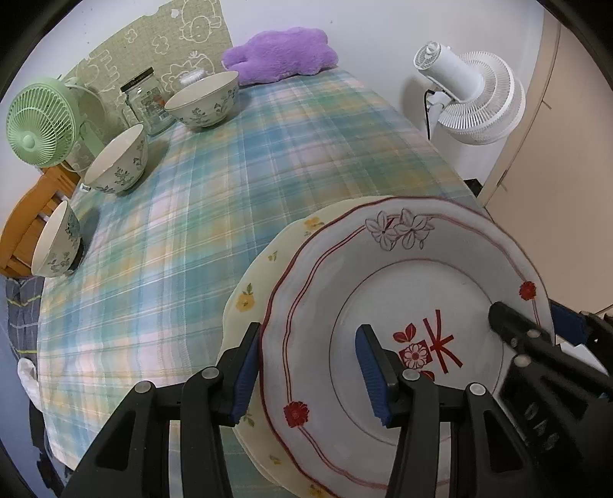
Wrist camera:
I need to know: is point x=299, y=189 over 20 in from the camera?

No

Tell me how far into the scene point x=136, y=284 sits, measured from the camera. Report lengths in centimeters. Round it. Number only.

20

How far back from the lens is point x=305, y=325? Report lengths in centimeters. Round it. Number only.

11

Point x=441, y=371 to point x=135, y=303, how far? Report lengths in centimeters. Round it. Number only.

27

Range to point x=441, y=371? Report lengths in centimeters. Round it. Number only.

12

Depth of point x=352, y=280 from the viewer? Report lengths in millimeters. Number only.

132

